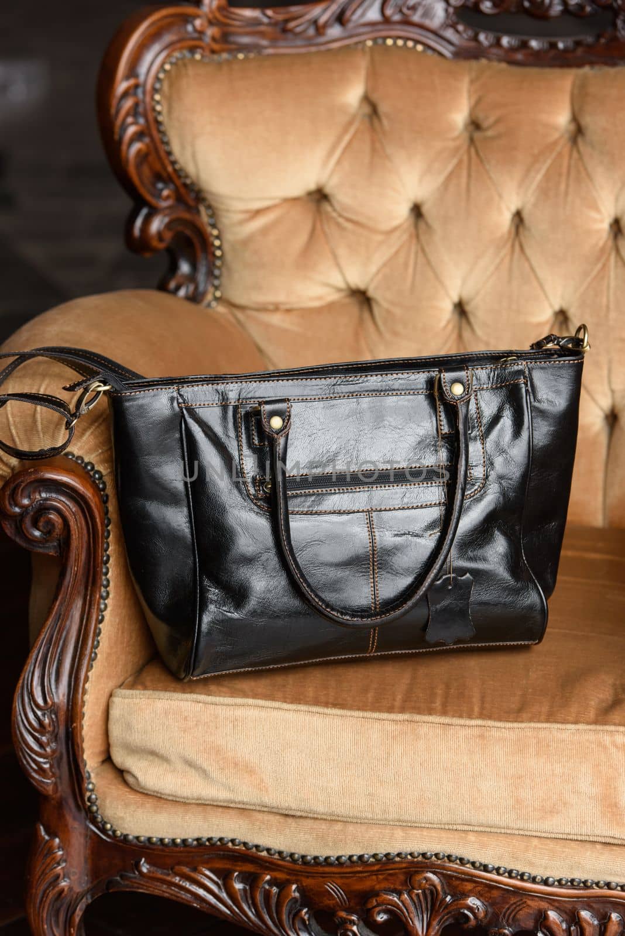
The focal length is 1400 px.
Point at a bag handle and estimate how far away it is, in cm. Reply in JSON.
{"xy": [447, 533], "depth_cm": 115.4}
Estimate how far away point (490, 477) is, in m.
1.179
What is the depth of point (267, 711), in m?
1.146
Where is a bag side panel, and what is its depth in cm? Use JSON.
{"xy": [156, 519], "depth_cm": 114.1}
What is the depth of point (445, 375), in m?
1.154
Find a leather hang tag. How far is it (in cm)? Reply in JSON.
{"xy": [450, 609], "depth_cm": 118.0}
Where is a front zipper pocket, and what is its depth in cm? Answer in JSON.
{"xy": [357, 479], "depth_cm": 115.3}
